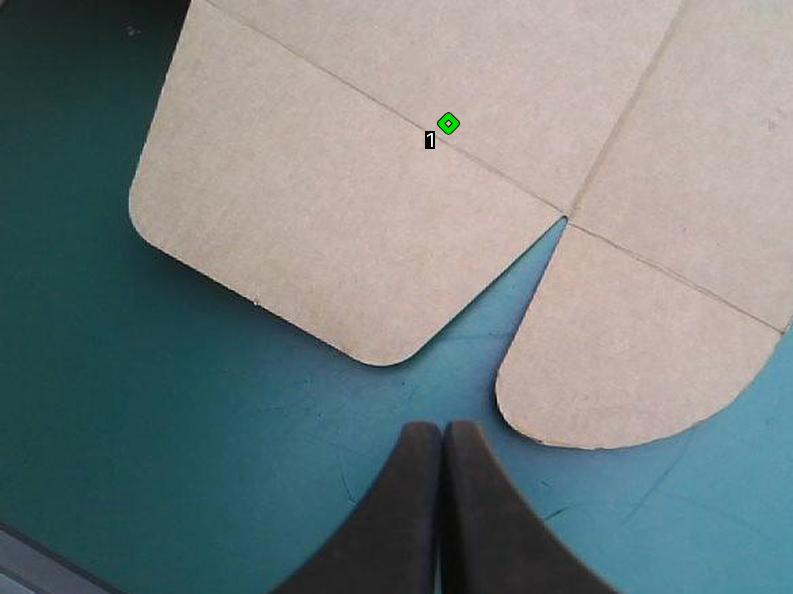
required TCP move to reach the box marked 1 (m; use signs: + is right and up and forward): 0.00, 0.04, 0.17
